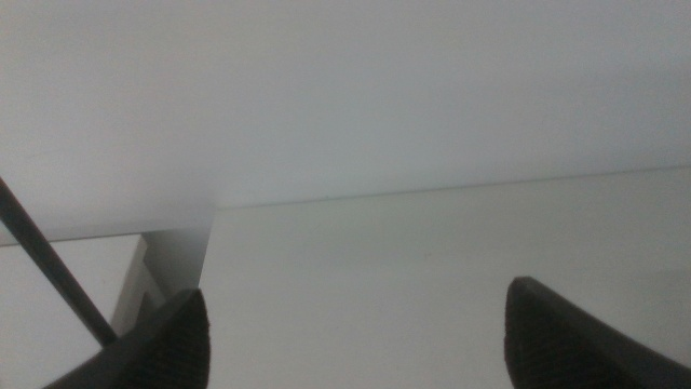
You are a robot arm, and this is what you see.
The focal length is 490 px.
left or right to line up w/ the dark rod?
Left
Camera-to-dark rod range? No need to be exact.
Approximately 37 centimeters
